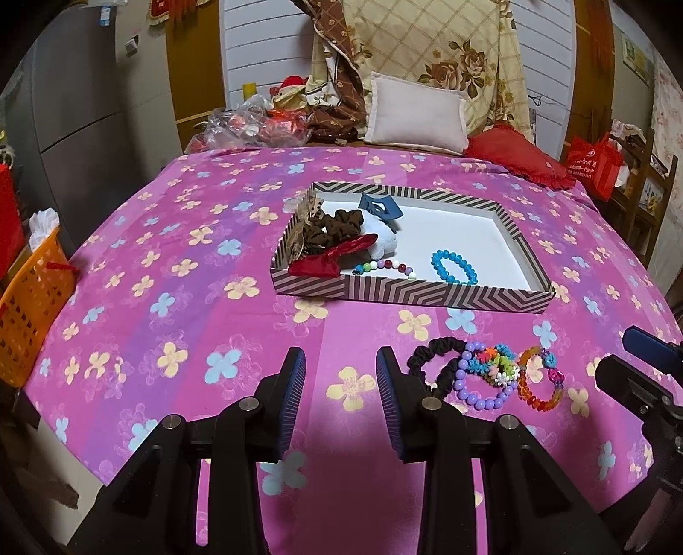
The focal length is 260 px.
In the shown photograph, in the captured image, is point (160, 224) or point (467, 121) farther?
point (467, 121)

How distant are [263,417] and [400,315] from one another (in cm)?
20.9

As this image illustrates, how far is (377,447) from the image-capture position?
172 millimetres

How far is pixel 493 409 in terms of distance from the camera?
184 mm

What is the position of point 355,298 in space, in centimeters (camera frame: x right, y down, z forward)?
(1.4, 1.2, 27.3)

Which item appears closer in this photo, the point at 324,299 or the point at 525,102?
the point at 324,299

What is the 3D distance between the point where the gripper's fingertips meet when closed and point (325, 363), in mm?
102

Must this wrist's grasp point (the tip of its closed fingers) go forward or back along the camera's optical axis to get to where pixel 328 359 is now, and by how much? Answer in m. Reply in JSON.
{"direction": "forward", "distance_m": 0.098}

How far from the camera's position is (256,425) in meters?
0.071

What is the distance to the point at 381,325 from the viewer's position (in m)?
0.254

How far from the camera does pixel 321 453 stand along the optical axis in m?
0.169

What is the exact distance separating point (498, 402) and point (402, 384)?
15.9 cm

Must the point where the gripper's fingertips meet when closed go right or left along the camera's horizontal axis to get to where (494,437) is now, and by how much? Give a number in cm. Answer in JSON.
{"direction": "right", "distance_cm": 4.8}

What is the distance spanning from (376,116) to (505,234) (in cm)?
75.4

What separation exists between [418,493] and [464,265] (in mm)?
263

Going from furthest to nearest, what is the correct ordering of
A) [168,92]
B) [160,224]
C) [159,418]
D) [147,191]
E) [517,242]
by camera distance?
[168,92], [147,191], [160,224], [517,242], [159,418]

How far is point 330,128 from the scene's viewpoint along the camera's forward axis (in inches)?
32.20

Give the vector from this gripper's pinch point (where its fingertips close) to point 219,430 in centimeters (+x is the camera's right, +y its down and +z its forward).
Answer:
(-3.6, 0.7, -6.8)

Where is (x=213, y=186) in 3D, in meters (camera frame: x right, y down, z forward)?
(-0.294, -0.229, 0.519)

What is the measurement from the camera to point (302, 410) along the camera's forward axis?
19.4cm

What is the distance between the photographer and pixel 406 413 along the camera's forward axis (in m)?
0.075

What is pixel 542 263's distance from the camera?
12.85 inches

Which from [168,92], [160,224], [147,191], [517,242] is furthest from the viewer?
[168,92]

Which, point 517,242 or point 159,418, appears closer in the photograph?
point 159,418

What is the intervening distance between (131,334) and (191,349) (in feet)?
0.332

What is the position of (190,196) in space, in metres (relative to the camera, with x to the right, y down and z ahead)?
(-0.342, -0.205, 0.496)

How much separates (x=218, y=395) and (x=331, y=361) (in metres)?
0.108
